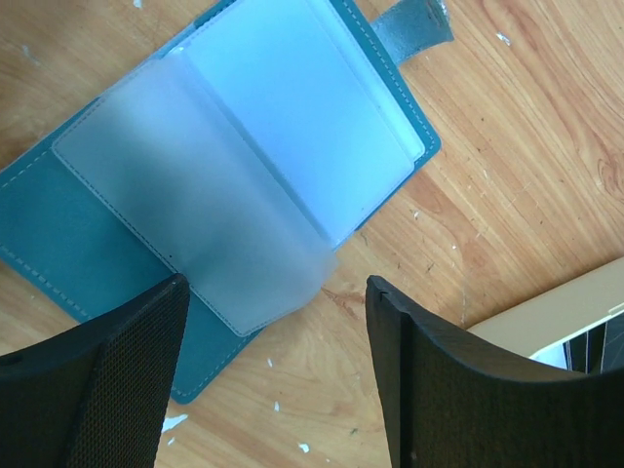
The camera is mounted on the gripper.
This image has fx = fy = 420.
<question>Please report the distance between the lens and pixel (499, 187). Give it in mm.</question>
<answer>Pixel (499, 187) appears at a camera distance of 220 mm.</answer>
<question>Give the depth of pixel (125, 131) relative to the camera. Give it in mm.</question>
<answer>From the viewpoint of this photo, pixel (125, 131) is 130 mm away.</answer>
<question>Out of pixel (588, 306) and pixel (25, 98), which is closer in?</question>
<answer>Pixel (588, 306) and pixel (25, 98) differ in depth, and the closer of them is pixel (25, 98).</answer>
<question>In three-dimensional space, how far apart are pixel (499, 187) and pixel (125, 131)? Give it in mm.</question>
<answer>The actual distance between pixel (499, 187) and pixel (125, 131) is close to 181 mm.</answer>
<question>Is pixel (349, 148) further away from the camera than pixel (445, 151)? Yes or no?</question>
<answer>No.</answer>
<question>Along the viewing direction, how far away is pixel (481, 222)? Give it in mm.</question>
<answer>The depth of pixel (481, 222) is 218 mm.</answer>
